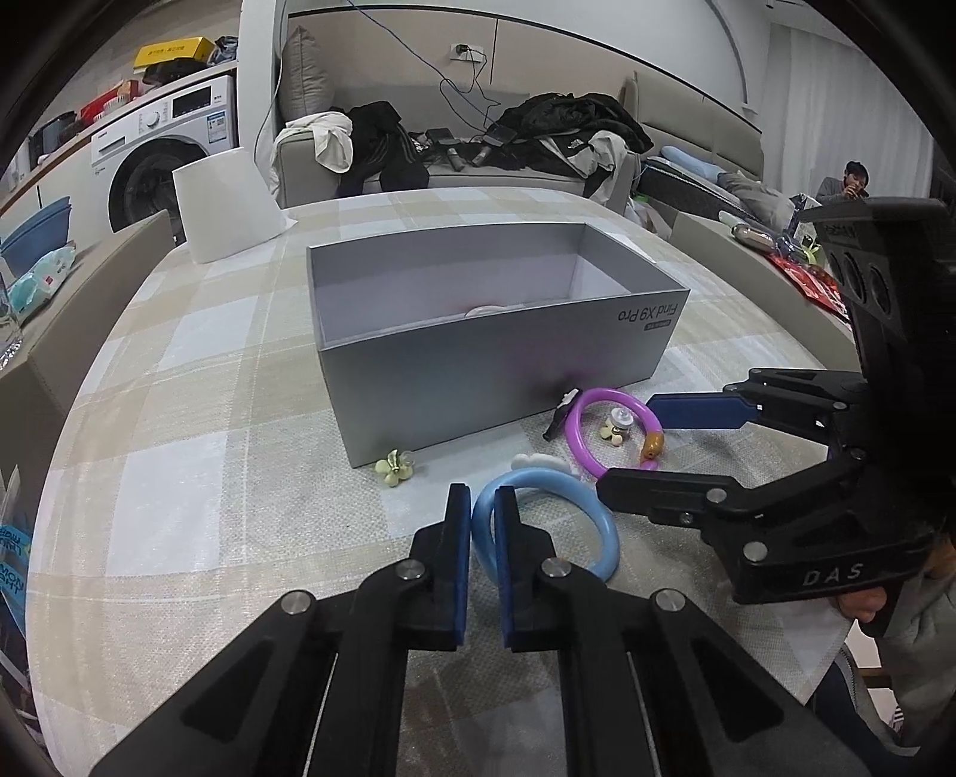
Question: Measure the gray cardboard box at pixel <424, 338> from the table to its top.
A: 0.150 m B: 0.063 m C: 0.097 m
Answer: B

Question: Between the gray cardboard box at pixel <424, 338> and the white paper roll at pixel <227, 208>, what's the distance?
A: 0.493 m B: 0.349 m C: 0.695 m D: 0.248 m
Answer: B

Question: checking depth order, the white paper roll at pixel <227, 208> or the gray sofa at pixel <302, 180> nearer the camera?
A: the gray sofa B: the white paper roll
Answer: B

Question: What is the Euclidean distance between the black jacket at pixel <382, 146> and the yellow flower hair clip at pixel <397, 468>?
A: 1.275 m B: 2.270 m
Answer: A

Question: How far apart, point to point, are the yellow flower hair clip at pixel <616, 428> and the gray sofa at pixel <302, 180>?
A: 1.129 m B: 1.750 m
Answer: A

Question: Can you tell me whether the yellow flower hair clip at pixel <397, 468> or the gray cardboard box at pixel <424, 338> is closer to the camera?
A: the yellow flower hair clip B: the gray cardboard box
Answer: B

